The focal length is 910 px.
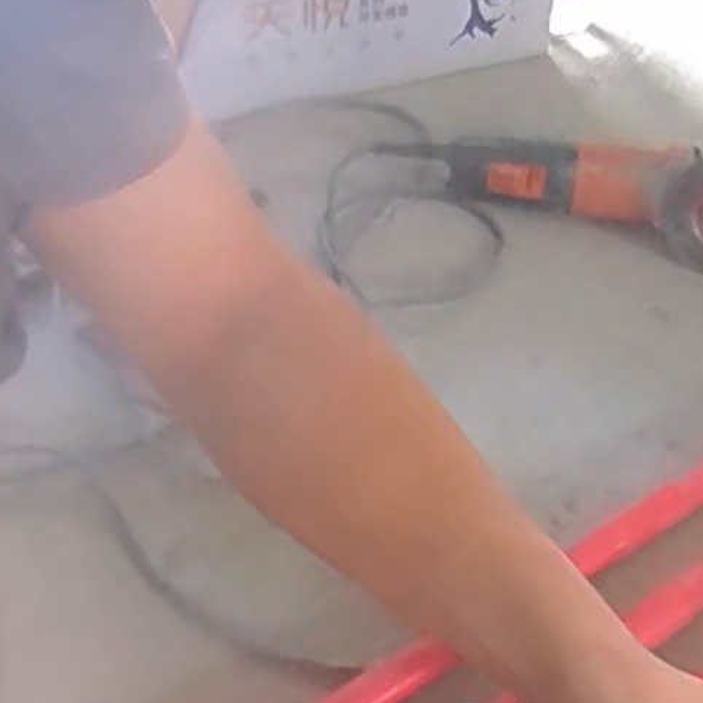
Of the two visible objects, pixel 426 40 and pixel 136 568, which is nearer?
pixel 136 568

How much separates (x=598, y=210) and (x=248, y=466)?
0.451 m

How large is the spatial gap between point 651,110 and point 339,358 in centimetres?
66.1

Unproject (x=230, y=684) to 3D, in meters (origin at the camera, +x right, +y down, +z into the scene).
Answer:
(-0.058, 0.164, 0.453)

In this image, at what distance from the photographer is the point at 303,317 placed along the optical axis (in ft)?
1.202

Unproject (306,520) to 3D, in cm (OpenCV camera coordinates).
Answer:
(-1.7, 6.8, 36.9)

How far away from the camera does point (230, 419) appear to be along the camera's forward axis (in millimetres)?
374

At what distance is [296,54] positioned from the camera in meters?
0.852

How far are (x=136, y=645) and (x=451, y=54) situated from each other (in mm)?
673

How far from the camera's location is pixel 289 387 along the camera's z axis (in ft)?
1.198

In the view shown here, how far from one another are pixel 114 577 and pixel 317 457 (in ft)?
0.631

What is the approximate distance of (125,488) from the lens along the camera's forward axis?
1.767 ft

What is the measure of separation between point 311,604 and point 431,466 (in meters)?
0.179

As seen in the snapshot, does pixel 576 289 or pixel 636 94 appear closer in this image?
pixel 576 289

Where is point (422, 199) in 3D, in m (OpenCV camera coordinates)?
(0.061, -0.129, 0.772)

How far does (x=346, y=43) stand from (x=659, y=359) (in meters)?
0.441

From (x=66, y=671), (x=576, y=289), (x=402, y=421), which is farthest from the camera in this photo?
(x=576, y=289)

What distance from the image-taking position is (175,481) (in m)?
0.556

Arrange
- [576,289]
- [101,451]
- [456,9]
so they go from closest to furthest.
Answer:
1. [101,451]
2. [576,289]
3. [456,9]

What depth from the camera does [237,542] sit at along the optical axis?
529mm

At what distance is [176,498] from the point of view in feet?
1.784

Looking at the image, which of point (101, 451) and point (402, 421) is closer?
point (402, 421)

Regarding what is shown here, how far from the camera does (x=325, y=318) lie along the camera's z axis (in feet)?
1.203
